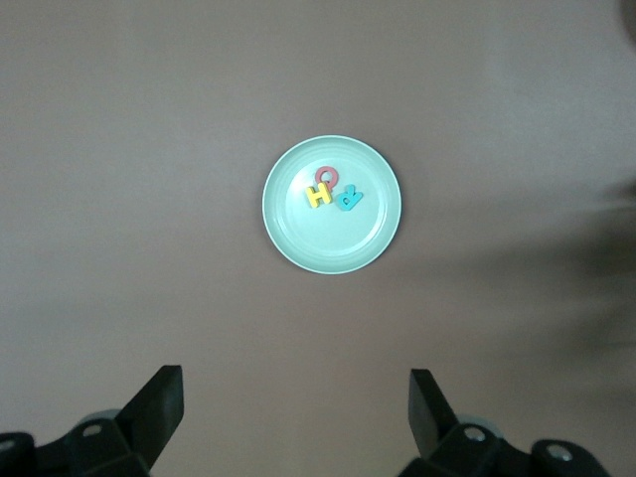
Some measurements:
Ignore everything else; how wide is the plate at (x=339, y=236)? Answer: The span of the plate at (x=339, y=236) from edge to edge is 0.200 metres.
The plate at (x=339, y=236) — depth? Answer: The z-distance from the camera to the plate at (x=339, y=236) is 0.579 metres.
